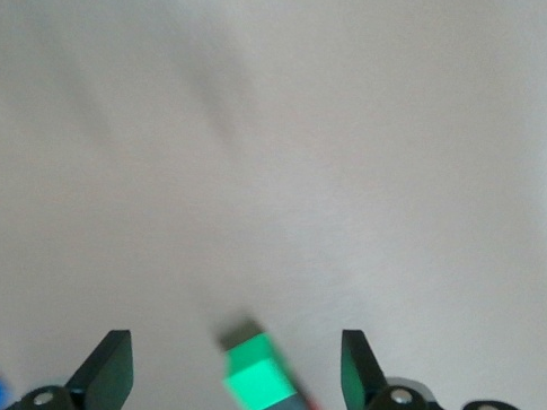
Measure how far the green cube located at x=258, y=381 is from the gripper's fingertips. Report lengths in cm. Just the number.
15.6

